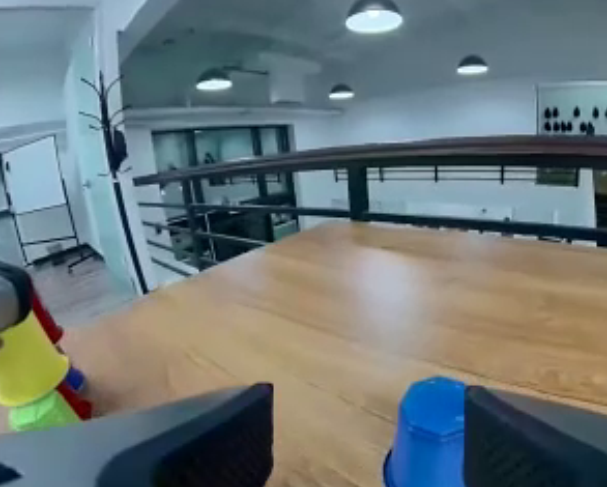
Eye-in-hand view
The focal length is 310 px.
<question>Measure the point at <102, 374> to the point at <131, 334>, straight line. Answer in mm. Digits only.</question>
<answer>92</answer>
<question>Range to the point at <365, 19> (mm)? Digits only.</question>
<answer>2327</answer>
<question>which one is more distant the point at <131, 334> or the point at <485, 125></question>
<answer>point at <485, 125></answer>
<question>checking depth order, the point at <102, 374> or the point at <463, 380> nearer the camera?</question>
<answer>point at <463, 380></answer>
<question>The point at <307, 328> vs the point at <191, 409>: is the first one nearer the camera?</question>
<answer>nope</answer>
